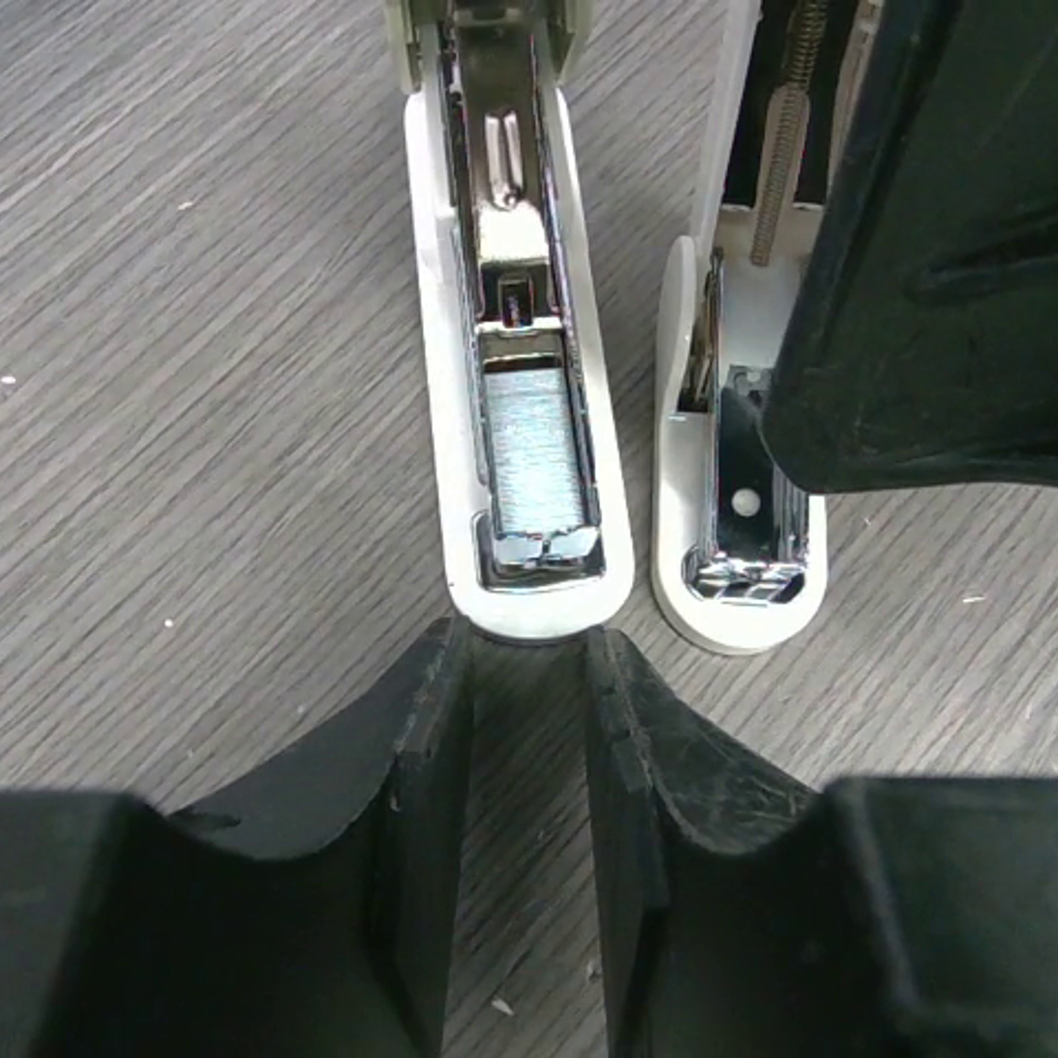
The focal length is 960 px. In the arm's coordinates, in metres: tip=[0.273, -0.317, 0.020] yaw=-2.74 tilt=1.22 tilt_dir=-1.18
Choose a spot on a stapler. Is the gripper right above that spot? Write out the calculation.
Stapler: pixel (525, 452)
Where the gripper would land: (521, 648)
Offset right in the picture ~ 0.001 m
Offset up in the picture ~ 0.025 m
Picture right, in the arm's axes = (cos(yaw), sin(yaw)) = (cos(-2.74), sin(-2.74)) = (-0.920, -0.391)
Picture up, in the arm's axes = (-sin(yaw), cos(yaw)) = (0.391, -0.920)
Move = offset right * picture right + offset up * picture up = 0.001 * (-0.920, -0.391) + 0.025 * (0.391, -0.920) = (0.009, -0.023) m
Target = tip + move = (0.273, -0.317) + (0.009, -0.023) = (0.282, -0.340) m
Length of the move = sqrt(0.009**2 + (-0.023)**2) = 0.025 m
Lined up (within 0.02 m)? 0.025 >= 0.02, so no
